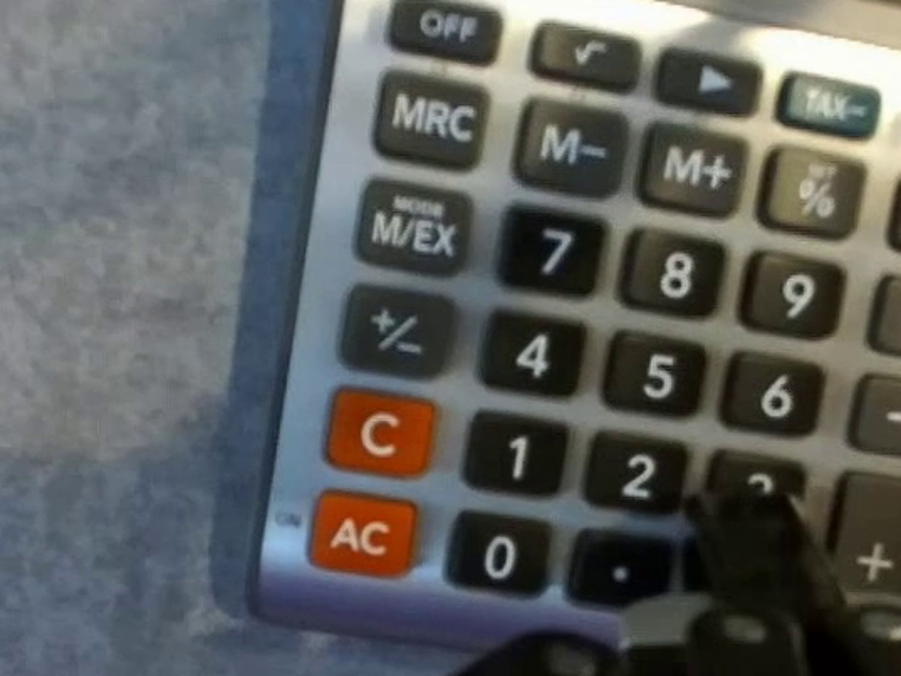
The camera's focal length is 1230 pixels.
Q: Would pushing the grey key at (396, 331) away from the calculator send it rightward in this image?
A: No
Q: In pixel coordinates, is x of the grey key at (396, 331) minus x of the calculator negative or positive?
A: Negative
